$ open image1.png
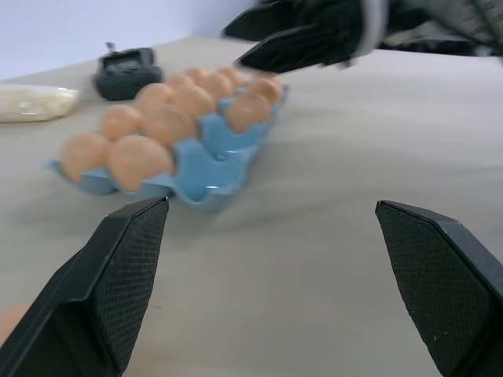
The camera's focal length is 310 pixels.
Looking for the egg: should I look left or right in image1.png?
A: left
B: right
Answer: A
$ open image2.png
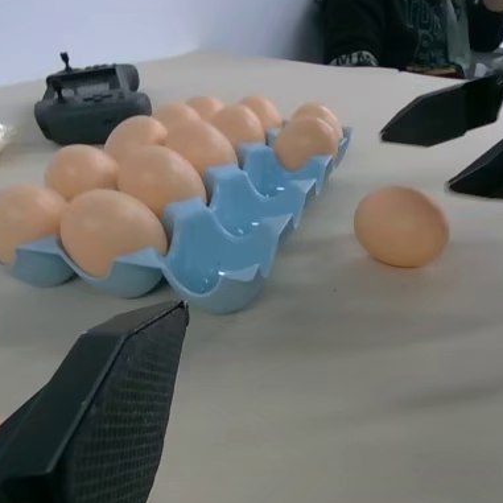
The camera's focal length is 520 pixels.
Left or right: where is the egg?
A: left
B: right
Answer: B
